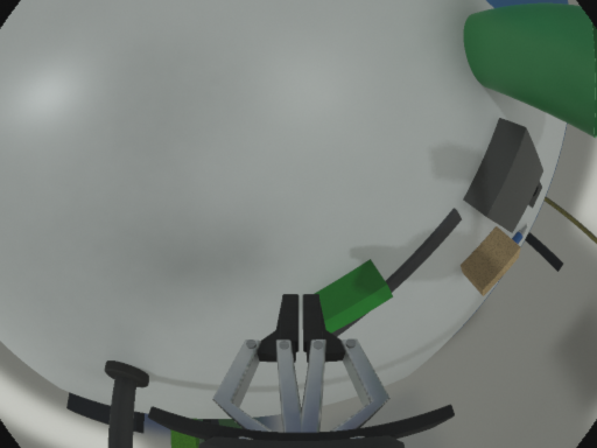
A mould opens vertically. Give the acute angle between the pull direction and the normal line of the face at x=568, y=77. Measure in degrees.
88
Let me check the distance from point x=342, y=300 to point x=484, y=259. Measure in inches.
9
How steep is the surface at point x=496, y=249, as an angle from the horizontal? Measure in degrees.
90
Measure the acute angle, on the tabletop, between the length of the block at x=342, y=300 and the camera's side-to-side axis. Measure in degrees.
32
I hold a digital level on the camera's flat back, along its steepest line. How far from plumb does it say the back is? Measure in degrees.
54
